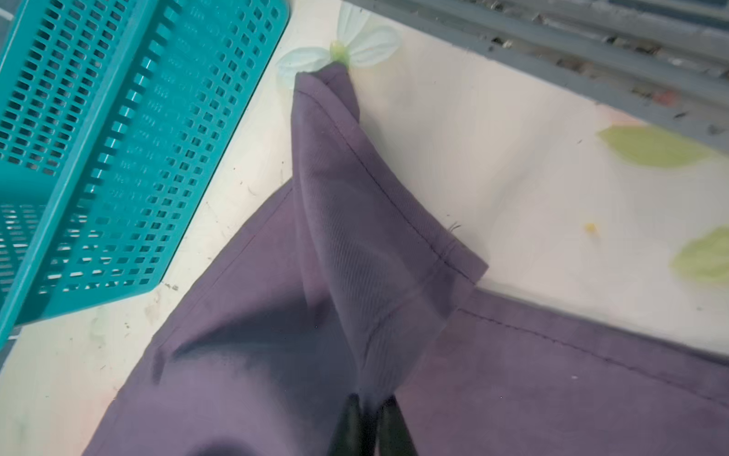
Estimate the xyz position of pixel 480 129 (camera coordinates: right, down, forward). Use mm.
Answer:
(69, -54, 183)

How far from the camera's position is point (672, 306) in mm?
132

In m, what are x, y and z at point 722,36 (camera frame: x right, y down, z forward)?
(0.204, -0.103, 0.177)

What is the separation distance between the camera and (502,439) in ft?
0.493

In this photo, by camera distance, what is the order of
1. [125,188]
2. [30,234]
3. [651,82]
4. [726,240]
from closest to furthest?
[726,240] < [651,82] < [125,188] < [30,234]

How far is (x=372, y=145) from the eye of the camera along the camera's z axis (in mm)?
215

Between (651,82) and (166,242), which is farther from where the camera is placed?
(166,242)

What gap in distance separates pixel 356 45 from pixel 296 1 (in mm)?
91

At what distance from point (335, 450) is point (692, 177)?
0.179 metres

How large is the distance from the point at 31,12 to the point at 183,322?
1.048 ft

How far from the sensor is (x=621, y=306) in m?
0.140

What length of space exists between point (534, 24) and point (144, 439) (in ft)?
1.417

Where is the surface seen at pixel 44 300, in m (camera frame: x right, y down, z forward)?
(-0.220, 0.046, 0.212)

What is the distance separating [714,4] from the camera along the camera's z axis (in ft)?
0.551

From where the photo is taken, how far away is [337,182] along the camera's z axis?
194 mm

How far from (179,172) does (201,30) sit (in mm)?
101

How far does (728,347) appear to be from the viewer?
122 mm

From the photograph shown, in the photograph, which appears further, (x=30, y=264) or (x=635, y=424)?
(x=30, y=264)

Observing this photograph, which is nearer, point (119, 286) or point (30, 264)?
point (30, 264)

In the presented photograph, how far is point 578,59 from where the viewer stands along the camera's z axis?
187 mm

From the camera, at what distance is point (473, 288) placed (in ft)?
0.550

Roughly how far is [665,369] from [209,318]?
0.926 feet

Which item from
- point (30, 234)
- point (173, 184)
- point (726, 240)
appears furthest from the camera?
point (30, 234)
